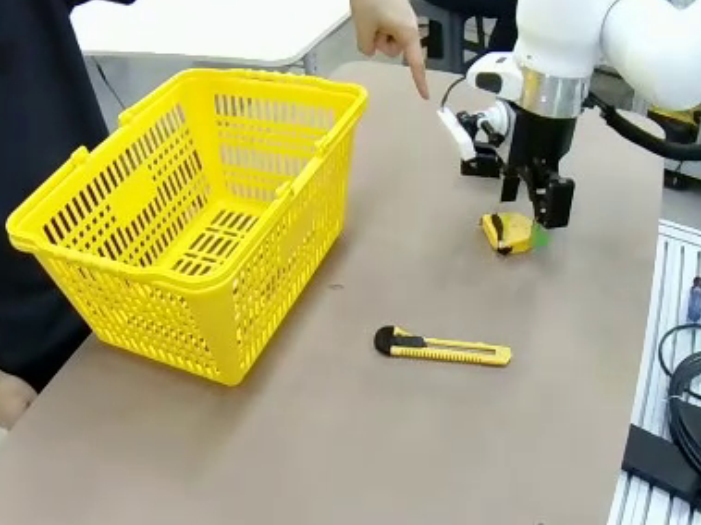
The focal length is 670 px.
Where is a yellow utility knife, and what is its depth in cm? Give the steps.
Pixel: (391, 341)
Edge pixels: (374, 338), (512, 356)
Apparent span = sqrt((512 - 374)^2 + (356 - 338)^2) = 139 px
Physical span ≈ 14.7 cm
Depth = focal length * physical span / apparent span = 670 * 14.7 / 139 = 70.9 cm
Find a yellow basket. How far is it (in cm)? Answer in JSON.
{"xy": [182, 233], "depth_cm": 84.3}
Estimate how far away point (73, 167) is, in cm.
66.6
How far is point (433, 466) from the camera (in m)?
0.612
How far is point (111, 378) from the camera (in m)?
0.717
